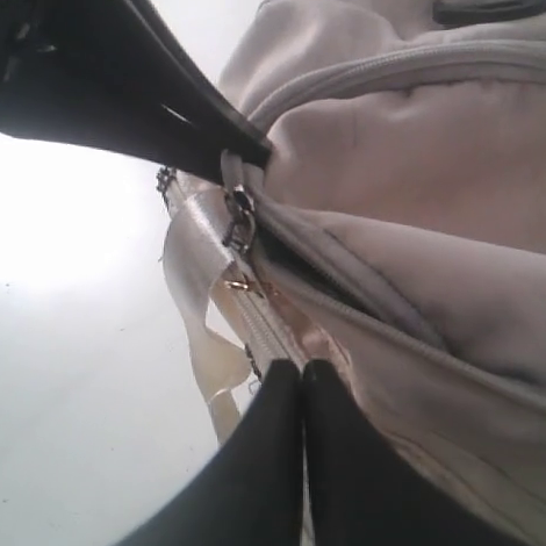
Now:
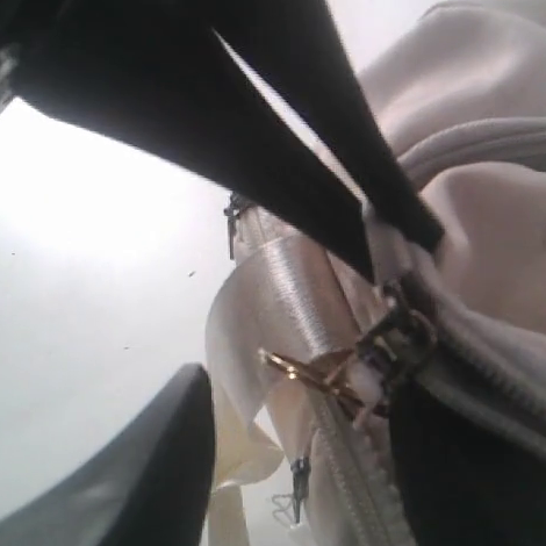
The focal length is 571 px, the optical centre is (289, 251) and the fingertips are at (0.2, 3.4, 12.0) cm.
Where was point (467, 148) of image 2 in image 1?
[294, 96]
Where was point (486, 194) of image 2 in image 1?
[310, 123]
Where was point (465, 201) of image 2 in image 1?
[296, 131]
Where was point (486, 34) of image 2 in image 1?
[297, 14]
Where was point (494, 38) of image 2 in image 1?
[302, 16]
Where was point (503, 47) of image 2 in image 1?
[309, 20]
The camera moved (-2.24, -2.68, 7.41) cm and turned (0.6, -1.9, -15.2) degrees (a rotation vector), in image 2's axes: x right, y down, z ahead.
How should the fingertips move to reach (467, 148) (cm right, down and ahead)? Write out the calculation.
Same point in image 1: (294, 96)
Lens distortion: small
Without the rotation = (294, 96) rotated by (-0.6, 1.9, 15.2) degrees = (352, 111)
Disparity in x = 352 - 467 = -115 px
Pixels from centre = 352 - 289 = 63 px
Depth = (focal length × move right - pixels from centre × move ahead) / disparity = (571 × (-2.24) - 63 × 7.41) / (-115) = (-1279.04 - 466.83) / (-115) = -1745.87 / (-115) = 15.2 cm
Right of the camera = (x - centre x) × depth / focal length = (467 - 289) × 15.2 / 571 = 4.7 cm
Down from the camera = (y - centre y) × depth / focal length = (148 - 251) × 15.2 / 571 = -2.7 cm
Offset = (right, down, depth) - fingertips = (4.7, -2.7, 15.2) - (0.2, 3.4, 12.0) = (4.5, -6.1, 3.2) cm
Between the fingers? no
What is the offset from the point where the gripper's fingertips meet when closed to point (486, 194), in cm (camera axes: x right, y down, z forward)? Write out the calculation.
Same point in image 1: (310, 123)
Lens distortion: small
Without the rotation = (310, 123) rotated by (-0.6, 1.9, 15.2) degrees = (361, 141)
Disparity in x = 361 - 486 = -125 px
Pixels from centre = 361 - 289 = 72 px
Depth = (focal length × move right - pixels from centre × move ahead) / disparity = (571 × (-2.24) - 72 × 7.41) / (-125) = (-1279.04 - 533.52) / (-125) = -1812.56 / (-125) = 14.5 cm
Right of the camera = (x - centre x) × depth / focal length = (486 - 289) × 14.5 / 571 = 5.0 cm
Down from the camera = (y - centre y) × depth / focal length = (194 - 251) × 14.5 / 571 = -1.4 cm
Offset = (right, down, depth) - fingertips = (5.0, -1.4, 14.5) - (0.2, 3.4, 12.0) = (4.8, -4.8, 2.5) cm
Between the fingers? no
